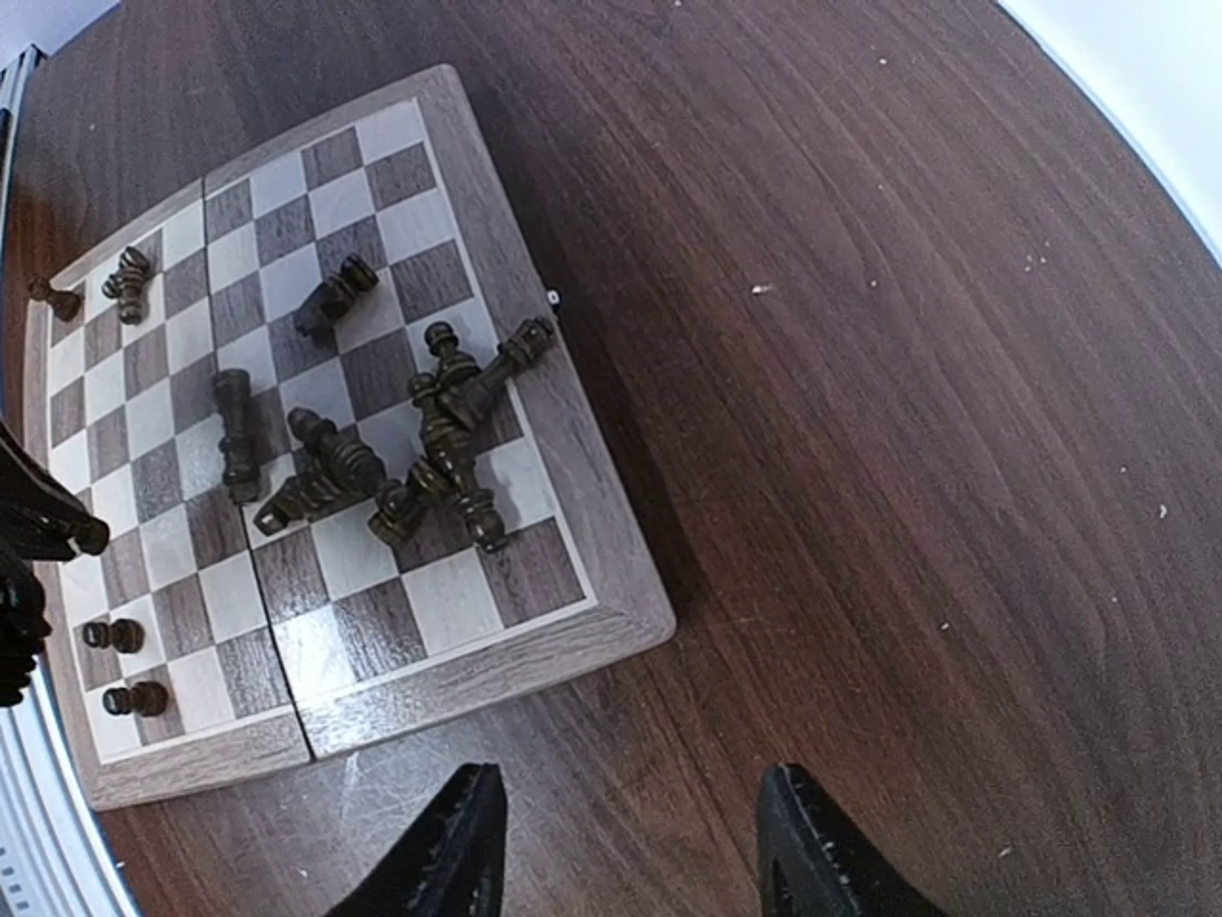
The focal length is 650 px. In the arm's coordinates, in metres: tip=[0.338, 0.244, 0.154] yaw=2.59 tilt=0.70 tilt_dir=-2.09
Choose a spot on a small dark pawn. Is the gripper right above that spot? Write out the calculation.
Small dark pawn: at (146, 698)
Where the gripper would land: (640, 708)
Error right in the image ≈ -0.197 m
Error up in the image ≈ -0.010 m
Image right, in the arm's axes = (cos(yaw), sin(yaw)) = (cos(2.59), sin(2.59)) = (-0.852, 0.524)
Image up, in the arm's axes = (-sin(yaw), cos(yaw)) = (-0.524, -0.852)
Move = error right × image right + error up × image up = -0.197 × (-0.852, 0.524) + (-0.010) × (-0.524, -0.852) = (0.173, -0.095) m
New position = tip + move = (0.338, 0.244) + (0.173, -0.095) = (0.511, 0.149) m
Distance to move = √(0.173² + (-0.095)²) = 0.197 m
Lined up (within 0.02 m)? 0.197 ≥ 0.02, so no
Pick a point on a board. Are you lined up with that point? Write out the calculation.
Board: at (375, 640)
Where the gripper would land: (640, 708)
Error right in the image ≈ -0.093 m
Error up in the image ≈ 0.024 m
Image right, in the arm's axes = (cos(yaw), sin(yaw)) = (cos(2.59), sin(2.59)) = (-0.852, 0.524)
Image up, in the arm's axes = (-sin(yaw), cos(yaw)) = (-0.524, -0.852)
Move = error right × image right + error up × image up = -0.093 × (-0.852, 0.524) + 0.024 × (-0.524, -0.852) = (0.067, -0.069) m
New position = tip + move = (0.338, 0.244) + (0.067, -0.069) = (0.405, 0.175) m
Distance to move = √(0.067² + (-0.069)²) = 0.096 m
Lined up (within 0.02 m)? 0.096 ≥ 0.02, so no
